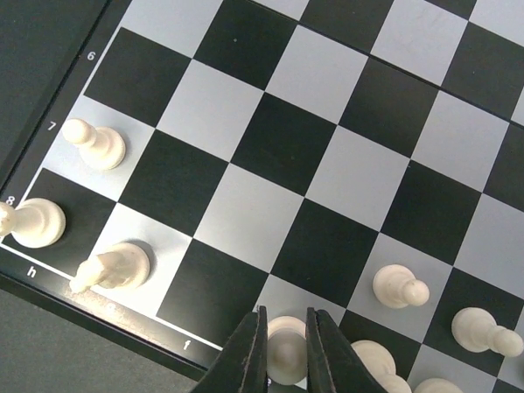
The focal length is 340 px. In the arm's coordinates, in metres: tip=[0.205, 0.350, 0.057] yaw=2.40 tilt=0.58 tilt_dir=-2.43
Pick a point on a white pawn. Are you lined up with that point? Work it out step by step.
White pawn: at (475, 330)
Going straight down, the gripper lands at: (286, 330)
Offset right in the image ≈ 0.068 m
Offset up in the image ≈ -0.007 m
Image right, in the arm's axes = (cos(yaw), sin(yaw)) = (cos(2.40), sin(2.40)) = (-0.737, 0.675)
Image up, in the arm's axes = (-sin(yaw), cos(yaw)) = (-0.675, -0.737)
Move = offset right * image right + offset up * image up = 0.068 * (-0.737, 0.675) + (-0.007) * (-0.675, -0.737) = (-0.045, 0.051) m
Target = tip + move = (0.205, 0.350) + (-0.045, 0.051) = (0.160, 0.401) m
Distance to move = sqrt((-0.045)^2 + 0.051^2) = 0.068 m
Lined up (within 0.02 m)? 0.068 >= 0.02, so no
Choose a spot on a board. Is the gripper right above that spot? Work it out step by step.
Board: at (317, 143)
Going straight down, the gripper lands at: (286, 330)
Offset right in the image ≈ 0.015 m
Offset up in the image ≈ 0.062 m
Image right, in the arm's axes = (cos(yaw), sin(yaw)) = (cos(2.40), sin(2.40)) = (-0.737, 0.675)
Image up, in the arm's axes = (-sin(yaw), cos(yaw)) = (-0.675, -0.737)
Move = offset right * image right + offset up * image up = 0.015 * (-0.737, 0.675) + 0.062 * (-0.675, -0.737) = (-0.053, -0.036) m
Target = tip + move = (0.205, 0.350) + (-0.053, -0.036) = (0.152, 0.314) m
Distance to move = sqrt((-0.053)^2 + (-0.036)^2) = 0.064 m
Lined up (within 0.02 m)? 0.064 >= 0.02, so no
